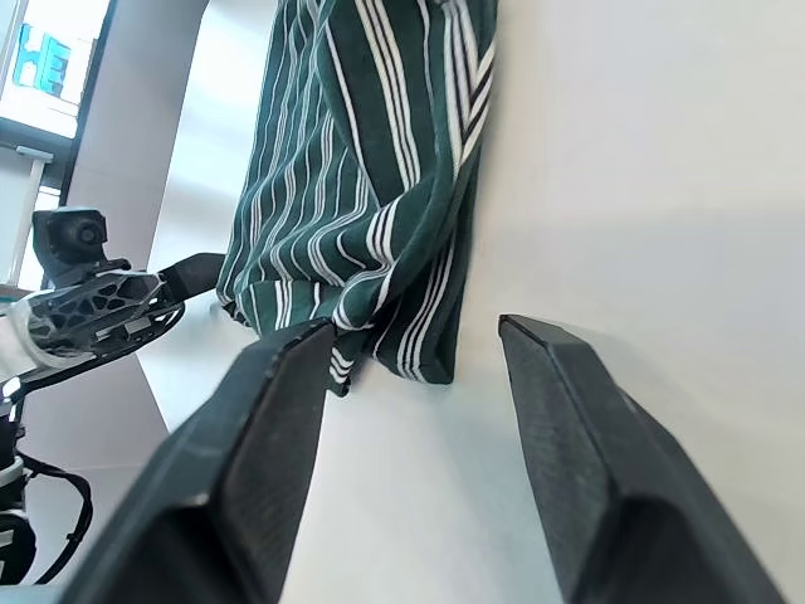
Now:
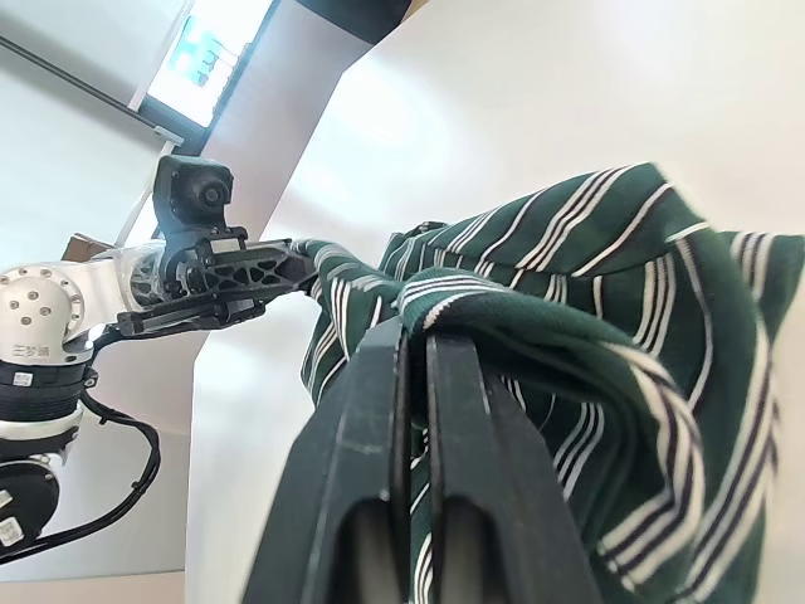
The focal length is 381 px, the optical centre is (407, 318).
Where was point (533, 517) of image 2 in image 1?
on the gripper
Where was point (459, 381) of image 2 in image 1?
on the gripper
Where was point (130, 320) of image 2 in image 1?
moved
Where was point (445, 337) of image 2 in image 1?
moved
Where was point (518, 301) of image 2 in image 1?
moved
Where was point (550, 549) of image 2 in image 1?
on the gripper
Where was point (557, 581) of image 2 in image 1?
on the gripper
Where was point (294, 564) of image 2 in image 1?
on the gripper
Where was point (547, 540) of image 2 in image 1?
on the gripper
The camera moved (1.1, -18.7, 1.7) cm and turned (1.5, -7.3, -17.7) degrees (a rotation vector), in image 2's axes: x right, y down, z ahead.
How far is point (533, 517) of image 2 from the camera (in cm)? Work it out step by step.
In image 1: it moves with the camera, so can't triangulate
Estimated depth ≈ 5.2 cm
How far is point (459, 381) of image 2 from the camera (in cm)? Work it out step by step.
In image 1: it moves with the camera, so can't triangulate
Estimated depth ≈ 6.8 cm
